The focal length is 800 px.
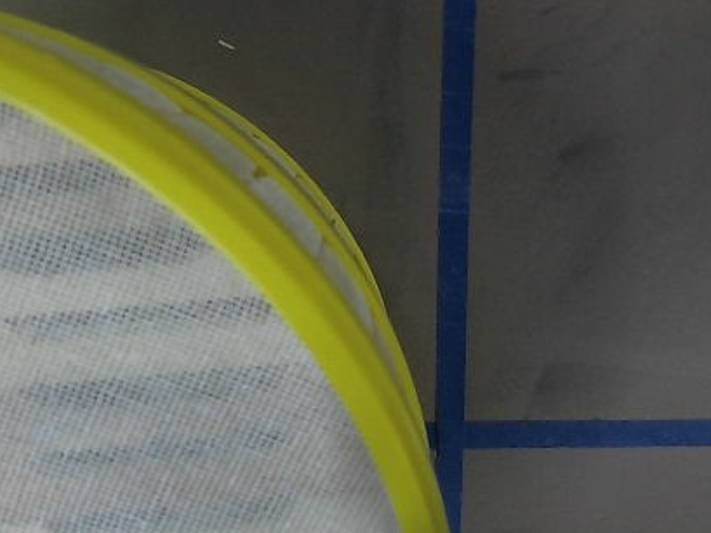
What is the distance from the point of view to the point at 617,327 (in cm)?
26.8

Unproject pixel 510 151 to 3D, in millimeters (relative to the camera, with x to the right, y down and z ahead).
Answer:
(50, -37, 257)

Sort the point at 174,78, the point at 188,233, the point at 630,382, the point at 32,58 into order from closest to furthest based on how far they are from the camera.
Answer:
the point at 32,58 < the point at 188,233 < the point at 174,78 < the point at 630,382

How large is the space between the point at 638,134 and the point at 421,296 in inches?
3.42

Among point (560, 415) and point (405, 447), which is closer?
point (405, 447)

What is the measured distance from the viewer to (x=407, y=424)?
0.130m

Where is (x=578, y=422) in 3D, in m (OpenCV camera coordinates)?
(0.076, 0.054, 0.273)

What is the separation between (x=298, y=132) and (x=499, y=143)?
6.4 centimetres

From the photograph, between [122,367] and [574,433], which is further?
[574,433]

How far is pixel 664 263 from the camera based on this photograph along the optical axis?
0.264 meters

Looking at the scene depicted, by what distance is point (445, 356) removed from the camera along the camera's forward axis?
26.8 cm

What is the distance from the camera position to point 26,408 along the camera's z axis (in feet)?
0.541

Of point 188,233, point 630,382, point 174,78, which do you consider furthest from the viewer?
point 630,382

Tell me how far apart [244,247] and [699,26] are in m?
0.197

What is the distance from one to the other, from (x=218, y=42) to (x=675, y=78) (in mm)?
144

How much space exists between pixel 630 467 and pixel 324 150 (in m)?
0.152

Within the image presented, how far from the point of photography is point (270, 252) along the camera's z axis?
0.117 m

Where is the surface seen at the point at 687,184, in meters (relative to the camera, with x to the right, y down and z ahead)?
(0.108, -0.027, 0.260)

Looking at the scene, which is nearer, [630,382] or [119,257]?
[119,257]

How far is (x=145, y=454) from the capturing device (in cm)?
16.6

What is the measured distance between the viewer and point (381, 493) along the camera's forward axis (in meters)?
0.158

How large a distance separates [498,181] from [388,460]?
14.8cm

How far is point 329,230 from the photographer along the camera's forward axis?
141 millimetres
